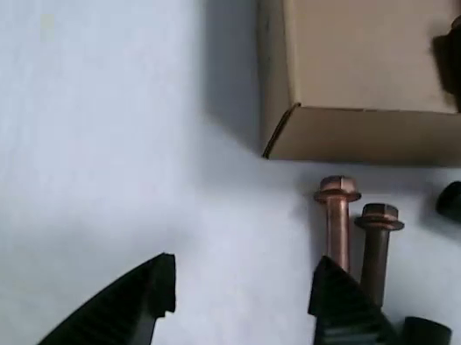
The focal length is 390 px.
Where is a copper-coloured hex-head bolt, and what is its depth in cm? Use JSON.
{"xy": [337, 192], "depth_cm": 18.7}
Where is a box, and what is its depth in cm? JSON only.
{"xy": [353, 92], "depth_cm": 21.9}
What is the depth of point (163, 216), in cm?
19.5
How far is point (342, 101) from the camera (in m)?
0.217
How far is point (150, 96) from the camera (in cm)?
21.8
